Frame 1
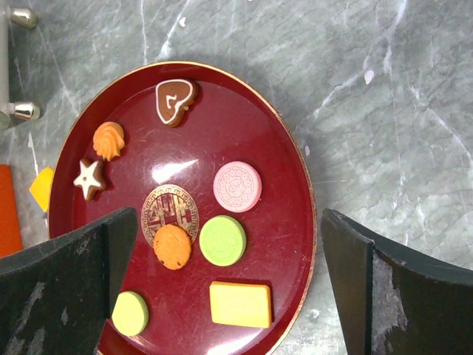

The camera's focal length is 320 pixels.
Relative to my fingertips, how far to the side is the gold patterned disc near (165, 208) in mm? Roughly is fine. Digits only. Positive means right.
-70

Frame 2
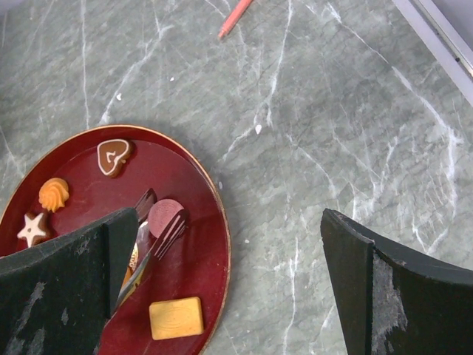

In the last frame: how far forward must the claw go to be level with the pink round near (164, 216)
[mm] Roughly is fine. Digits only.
112

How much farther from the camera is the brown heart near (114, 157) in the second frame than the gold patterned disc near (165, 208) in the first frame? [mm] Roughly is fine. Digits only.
61

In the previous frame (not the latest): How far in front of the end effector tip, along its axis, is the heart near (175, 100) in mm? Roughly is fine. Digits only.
175

